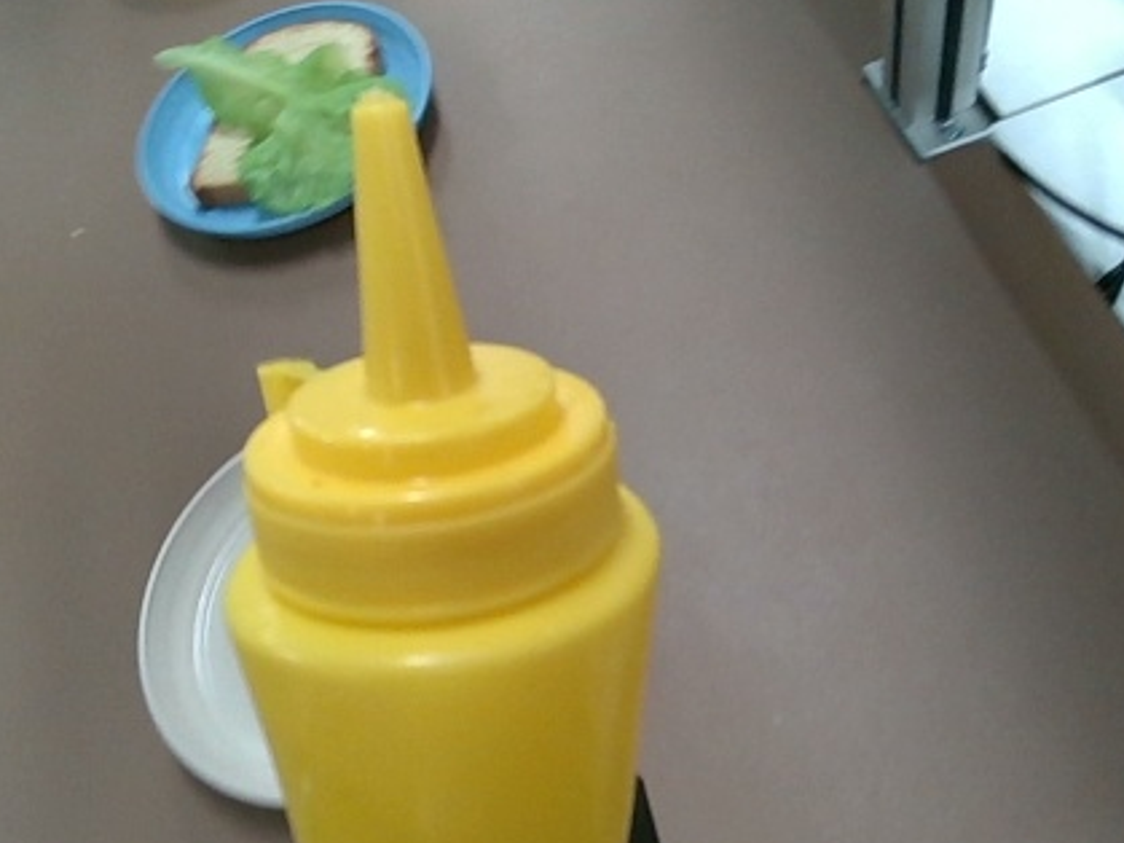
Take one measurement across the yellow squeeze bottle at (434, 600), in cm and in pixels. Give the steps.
True size ≈ 3.8 cm
Edges: (232, 579), (651, 624)
Size in the image = √((651 - 232)² + (624 - 579)²) = 421 px
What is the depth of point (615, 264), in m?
0.577
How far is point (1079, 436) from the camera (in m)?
0.473
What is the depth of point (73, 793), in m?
0.492
